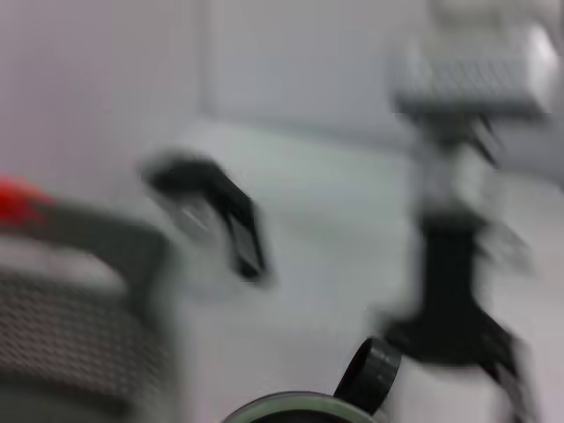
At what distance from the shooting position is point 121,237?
34.9 centimetres

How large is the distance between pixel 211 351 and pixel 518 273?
38.9 centimetres

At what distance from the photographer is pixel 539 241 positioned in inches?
28.44

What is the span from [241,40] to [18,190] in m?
0.597

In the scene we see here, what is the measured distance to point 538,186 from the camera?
85.6 cm

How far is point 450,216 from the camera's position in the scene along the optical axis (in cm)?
35.5

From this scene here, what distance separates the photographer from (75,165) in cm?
62.4

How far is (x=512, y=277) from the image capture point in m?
0.653

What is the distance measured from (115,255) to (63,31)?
32.1 centimetres

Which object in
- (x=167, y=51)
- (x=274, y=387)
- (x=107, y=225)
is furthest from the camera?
(x=167, y=51)

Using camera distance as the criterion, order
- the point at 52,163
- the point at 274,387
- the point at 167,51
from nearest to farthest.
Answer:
the point at 274,387
the point at 52,163
the point at 167,51

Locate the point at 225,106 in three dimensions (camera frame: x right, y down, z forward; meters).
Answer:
(-0.091, -0.194, 0.954)

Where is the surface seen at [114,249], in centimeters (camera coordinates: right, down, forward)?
(-10.7, 2.3, 35.7)

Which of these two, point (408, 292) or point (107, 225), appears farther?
point (408, 292)

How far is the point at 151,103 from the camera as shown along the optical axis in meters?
0.763

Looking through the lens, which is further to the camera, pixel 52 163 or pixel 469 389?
pixel 52 163

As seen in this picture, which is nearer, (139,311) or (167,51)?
(139,311)

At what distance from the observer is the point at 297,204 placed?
0.761 m

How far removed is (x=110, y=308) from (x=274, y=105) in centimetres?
61.3

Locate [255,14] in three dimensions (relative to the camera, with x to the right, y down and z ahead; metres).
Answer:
(-0.034, -0.318, 0.854)

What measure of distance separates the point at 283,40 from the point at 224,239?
0.421 metres

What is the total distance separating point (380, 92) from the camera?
0.879 metres

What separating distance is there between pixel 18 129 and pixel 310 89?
49.8cm
